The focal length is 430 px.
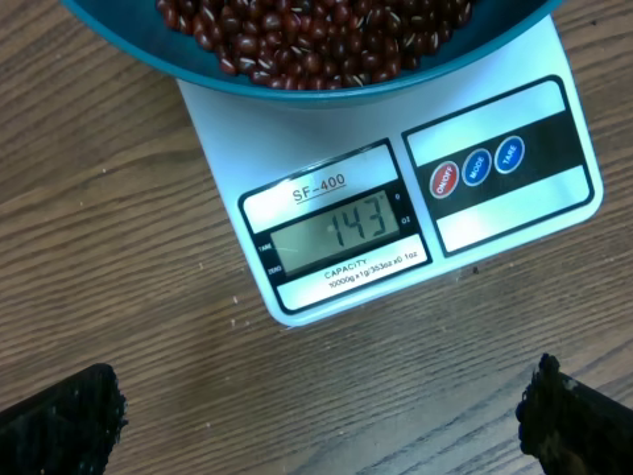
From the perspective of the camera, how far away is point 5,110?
210mm

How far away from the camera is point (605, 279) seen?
0.626 ft

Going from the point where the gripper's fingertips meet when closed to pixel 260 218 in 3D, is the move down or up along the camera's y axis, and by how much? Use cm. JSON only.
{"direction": "up", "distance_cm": 4.2}

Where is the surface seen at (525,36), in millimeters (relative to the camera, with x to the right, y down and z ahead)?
(85, -81, 169)

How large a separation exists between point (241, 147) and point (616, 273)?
17.8cm

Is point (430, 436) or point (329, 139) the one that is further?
point (430, 436)

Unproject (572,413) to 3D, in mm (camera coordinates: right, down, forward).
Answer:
(49, 34, 80)

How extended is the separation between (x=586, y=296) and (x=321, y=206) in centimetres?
12.9

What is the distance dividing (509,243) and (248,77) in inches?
4.93

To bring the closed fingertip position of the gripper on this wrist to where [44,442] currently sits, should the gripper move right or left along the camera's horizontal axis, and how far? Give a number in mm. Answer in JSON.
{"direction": "left", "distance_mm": 49}

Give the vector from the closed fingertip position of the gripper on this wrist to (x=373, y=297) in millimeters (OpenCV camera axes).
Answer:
(23, -8, 91)

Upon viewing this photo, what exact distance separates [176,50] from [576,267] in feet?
0.621

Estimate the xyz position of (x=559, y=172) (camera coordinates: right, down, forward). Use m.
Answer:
(0.102, -0.027, 0.175)

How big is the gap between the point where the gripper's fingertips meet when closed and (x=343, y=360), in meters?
0.109

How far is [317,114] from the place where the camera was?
6.96 inches

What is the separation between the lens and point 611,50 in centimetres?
18.8

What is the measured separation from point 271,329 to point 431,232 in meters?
0.087

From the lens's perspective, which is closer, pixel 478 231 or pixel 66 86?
pixel 478 231

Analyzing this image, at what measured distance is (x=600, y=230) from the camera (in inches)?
7.50

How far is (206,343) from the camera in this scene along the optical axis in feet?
0.674

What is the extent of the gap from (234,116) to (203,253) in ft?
0.216

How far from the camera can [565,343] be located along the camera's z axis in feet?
0.633

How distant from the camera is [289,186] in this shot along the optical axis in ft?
0.590

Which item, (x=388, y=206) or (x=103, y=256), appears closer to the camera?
(x=388, y=206)

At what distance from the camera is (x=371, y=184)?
17.8 cm
